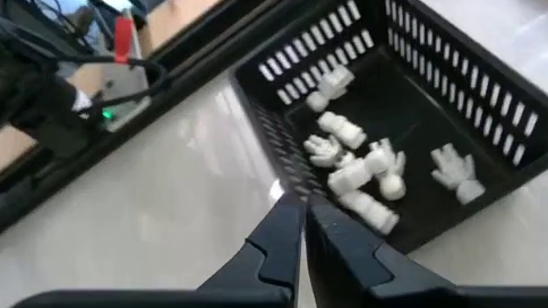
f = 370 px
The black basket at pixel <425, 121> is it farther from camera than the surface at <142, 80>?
No
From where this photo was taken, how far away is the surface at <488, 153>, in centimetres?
Approximately 19.0 centimetres
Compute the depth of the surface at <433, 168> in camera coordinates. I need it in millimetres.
Approximately 199 millimetres
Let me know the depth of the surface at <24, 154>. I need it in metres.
Approximately 0.394 metres
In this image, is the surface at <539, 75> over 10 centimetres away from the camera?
Yes
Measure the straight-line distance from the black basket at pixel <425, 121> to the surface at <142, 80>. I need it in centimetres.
Approximately 25.8 centimetres
